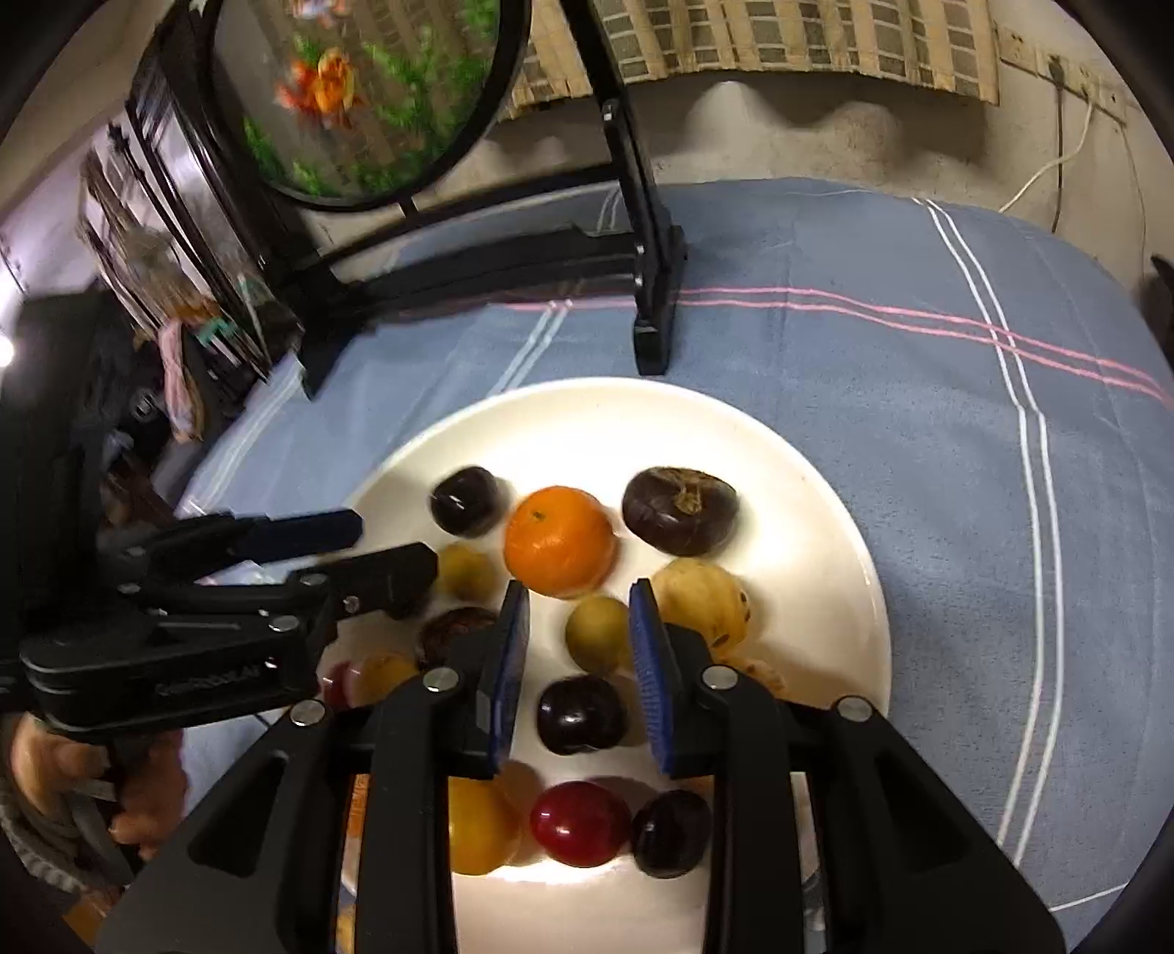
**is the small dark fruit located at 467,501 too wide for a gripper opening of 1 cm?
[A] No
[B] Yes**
B

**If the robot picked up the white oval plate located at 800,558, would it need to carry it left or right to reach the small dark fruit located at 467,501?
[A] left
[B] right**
A

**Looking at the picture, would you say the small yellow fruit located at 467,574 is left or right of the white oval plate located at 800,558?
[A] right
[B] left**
B

